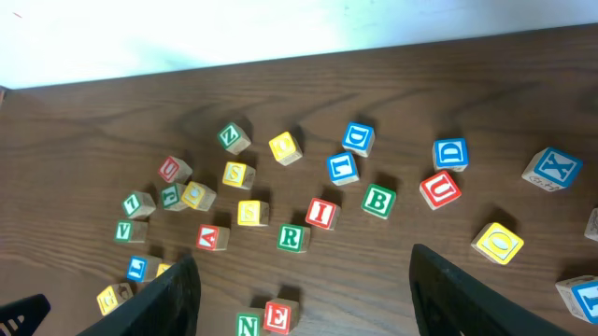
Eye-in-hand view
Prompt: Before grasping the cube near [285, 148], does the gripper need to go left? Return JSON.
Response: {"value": true}

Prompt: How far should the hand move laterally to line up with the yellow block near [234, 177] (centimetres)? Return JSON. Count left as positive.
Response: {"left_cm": 8.4}

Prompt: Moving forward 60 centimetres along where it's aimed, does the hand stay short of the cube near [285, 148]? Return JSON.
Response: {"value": false}

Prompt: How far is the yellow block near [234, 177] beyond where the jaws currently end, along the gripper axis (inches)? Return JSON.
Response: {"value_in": 11.3}

